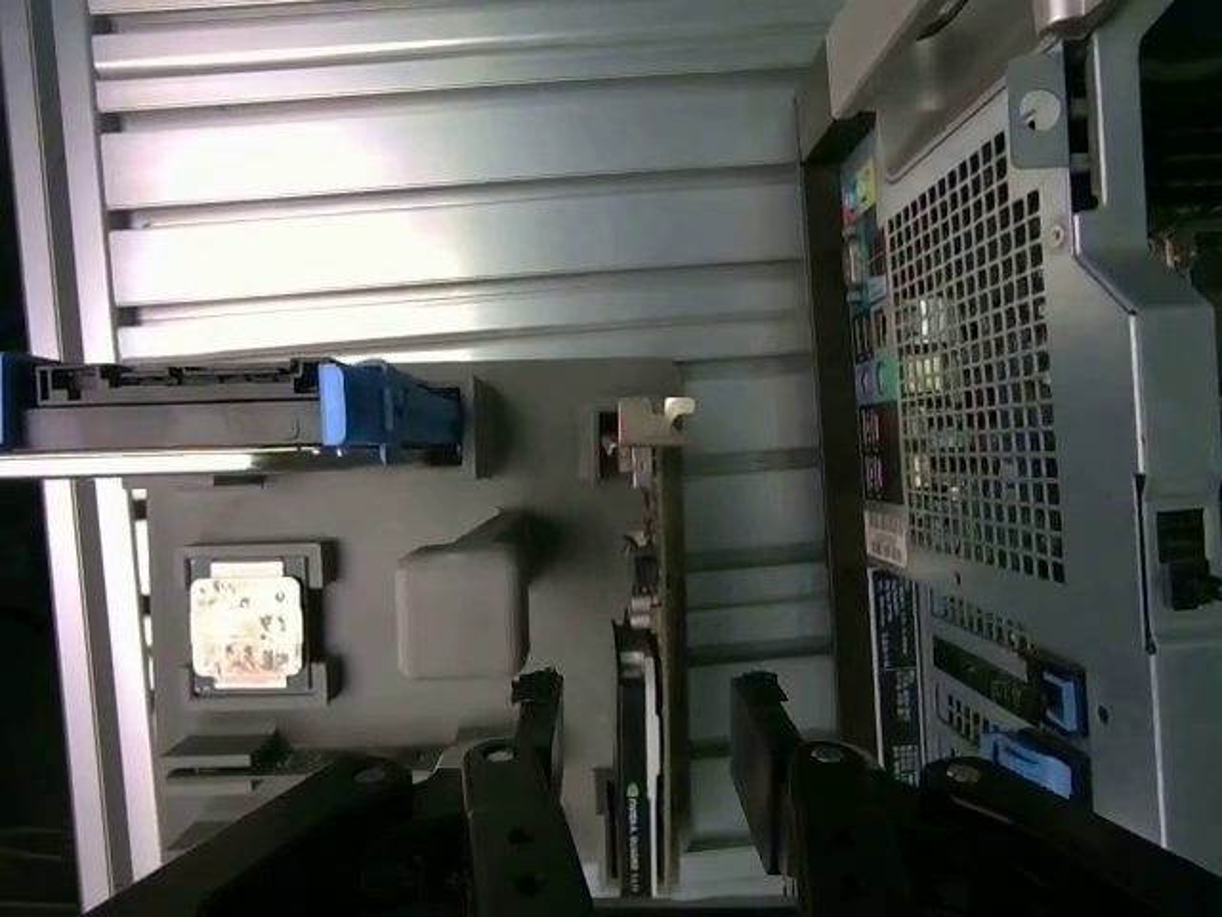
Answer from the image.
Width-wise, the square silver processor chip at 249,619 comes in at 4.4 centimetres.
